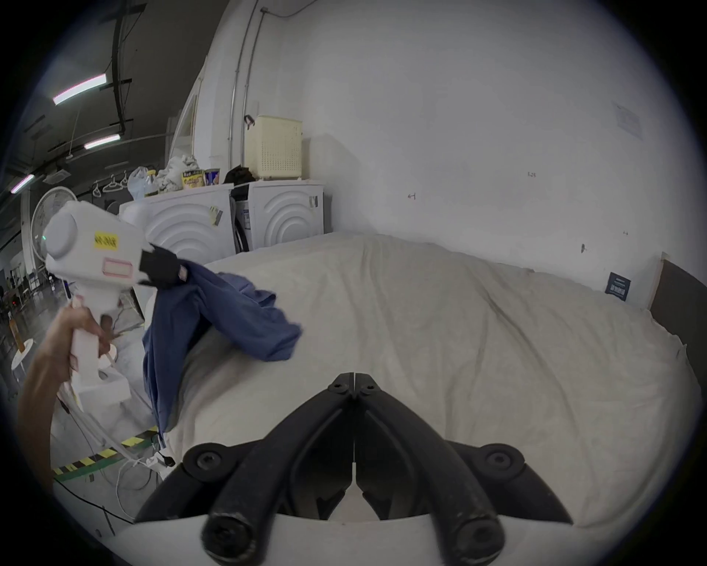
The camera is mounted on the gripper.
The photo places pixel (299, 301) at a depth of 0.481 meters.
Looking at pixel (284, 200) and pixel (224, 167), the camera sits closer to pixel (284, 200).
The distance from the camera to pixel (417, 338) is 0.359 meters.
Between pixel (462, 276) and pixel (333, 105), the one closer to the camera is pixel (462, 276).
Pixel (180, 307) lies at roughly 0.237 meters from the camera.
